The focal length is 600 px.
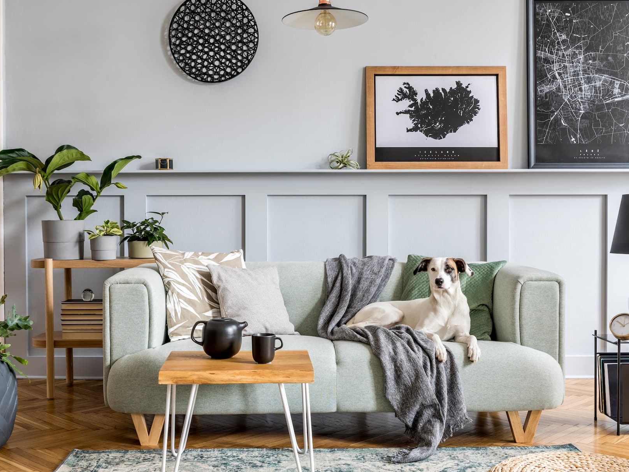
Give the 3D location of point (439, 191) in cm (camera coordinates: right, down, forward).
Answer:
(77, -28, 371)

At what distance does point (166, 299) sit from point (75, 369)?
1317mm

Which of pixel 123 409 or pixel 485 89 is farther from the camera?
pixel 485 89

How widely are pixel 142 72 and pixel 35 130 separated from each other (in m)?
0.75

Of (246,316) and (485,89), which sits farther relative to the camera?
(485,89)

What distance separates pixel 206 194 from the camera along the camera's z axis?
12.0ft

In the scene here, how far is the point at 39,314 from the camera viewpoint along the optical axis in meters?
3.65

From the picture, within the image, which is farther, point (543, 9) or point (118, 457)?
point (543, 9)

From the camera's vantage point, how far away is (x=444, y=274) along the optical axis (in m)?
2.70

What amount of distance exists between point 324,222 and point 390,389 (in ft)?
4.84

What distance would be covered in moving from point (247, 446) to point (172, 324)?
649 millimetres

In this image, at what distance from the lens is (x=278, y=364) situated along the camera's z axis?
201cm

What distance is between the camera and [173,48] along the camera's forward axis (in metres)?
3.63

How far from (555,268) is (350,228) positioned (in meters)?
1.30

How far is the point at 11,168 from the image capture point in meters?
3.23

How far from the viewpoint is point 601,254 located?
3.79m

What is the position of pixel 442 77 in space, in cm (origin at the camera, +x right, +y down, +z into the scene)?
(79, -98, 372)

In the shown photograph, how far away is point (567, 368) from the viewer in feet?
12.4

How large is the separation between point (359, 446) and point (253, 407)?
48cm

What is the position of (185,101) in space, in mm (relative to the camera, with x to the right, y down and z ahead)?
(-804, -835, 3659)

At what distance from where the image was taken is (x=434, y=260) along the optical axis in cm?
274
